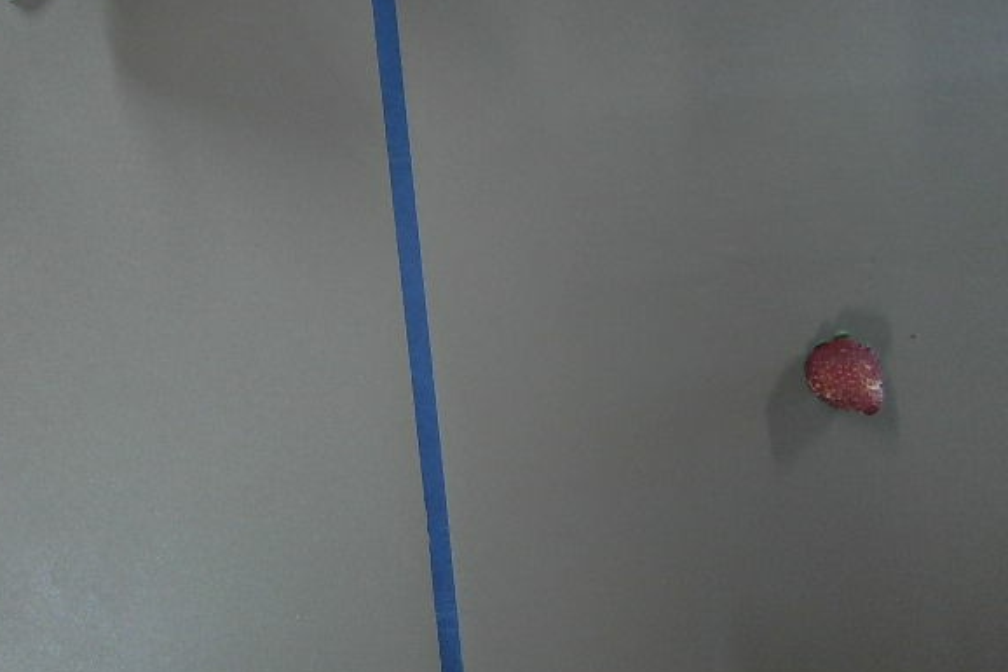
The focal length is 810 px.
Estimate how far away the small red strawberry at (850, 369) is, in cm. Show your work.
Actual size ~ 3.0 cm
Opposite edges: (831, 406), (864, 344)
Size in the image = sqrt((864 - 831)**2 + (406 - 344)**2) = 70 px
Depth = focal length * actual size / size in the image = 810 * 3.0 / 70 = 34.7 cm
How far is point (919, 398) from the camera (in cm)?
37.0
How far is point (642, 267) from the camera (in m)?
0.360
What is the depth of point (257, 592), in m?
0.365
